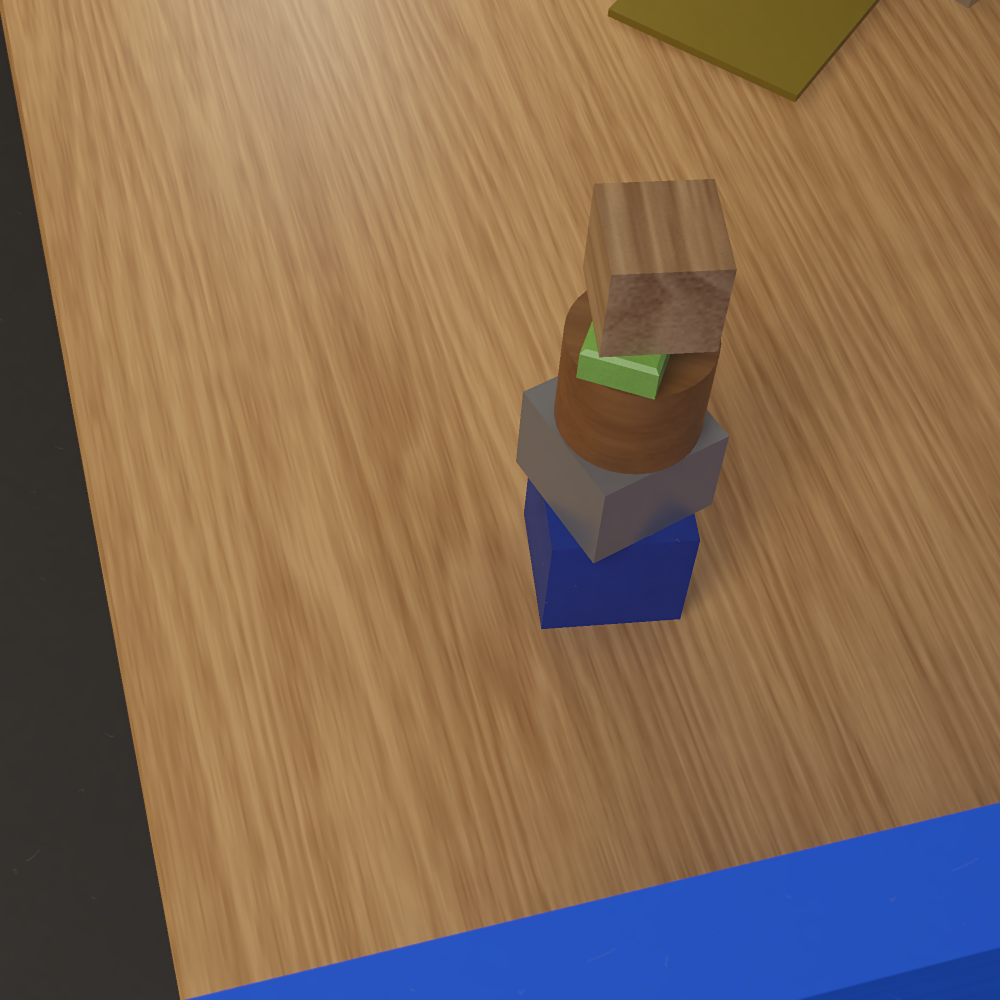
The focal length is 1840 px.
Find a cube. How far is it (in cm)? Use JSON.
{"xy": [658, 267], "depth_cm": 53.3}
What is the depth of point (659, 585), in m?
0.660
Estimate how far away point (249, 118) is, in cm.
82.3
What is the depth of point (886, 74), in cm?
86.3
